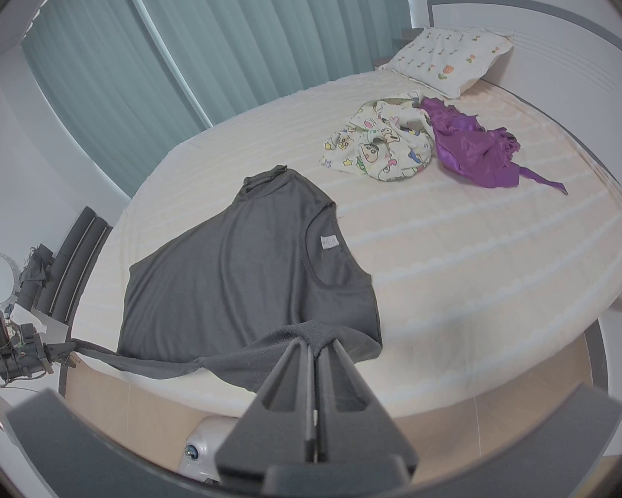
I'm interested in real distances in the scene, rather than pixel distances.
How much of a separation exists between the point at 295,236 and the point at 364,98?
0.71m

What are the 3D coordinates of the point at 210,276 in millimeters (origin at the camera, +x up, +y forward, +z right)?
(-57, 362, -204)

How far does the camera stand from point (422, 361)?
0.655 feet

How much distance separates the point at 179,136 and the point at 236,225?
173.6cm

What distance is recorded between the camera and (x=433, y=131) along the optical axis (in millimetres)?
308

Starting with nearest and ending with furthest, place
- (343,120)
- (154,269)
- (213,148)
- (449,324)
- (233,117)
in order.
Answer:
(449,324) → (154,269) → (343,120) → (213,148) → (233,117)

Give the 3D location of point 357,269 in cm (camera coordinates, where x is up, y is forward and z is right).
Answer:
(-3.2, 28.6, 7.1)

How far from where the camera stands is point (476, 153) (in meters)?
0.28

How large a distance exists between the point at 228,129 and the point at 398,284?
113.3 cm

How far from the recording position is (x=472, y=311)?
207 millimetres

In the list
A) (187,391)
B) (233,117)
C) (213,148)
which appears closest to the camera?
(187,391)

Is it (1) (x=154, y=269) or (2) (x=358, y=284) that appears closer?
(2) (x=358, y=284)

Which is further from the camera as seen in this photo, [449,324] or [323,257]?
[323,257]

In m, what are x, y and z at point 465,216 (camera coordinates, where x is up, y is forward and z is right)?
(0.053, 0.276, 0.269)

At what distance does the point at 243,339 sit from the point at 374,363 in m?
0.19

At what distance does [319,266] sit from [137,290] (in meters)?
0.50

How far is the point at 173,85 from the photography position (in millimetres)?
999

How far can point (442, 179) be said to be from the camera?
12.97 inches

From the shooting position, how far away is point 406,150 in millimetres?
325

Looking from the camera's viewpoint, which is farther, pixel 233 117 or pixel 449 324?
pixel 233 117

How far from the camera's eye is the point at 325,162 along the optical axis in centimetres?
42.9

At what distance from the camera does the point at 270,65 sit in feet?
3.41

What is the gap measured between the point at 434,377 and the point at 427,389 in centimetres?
1.6
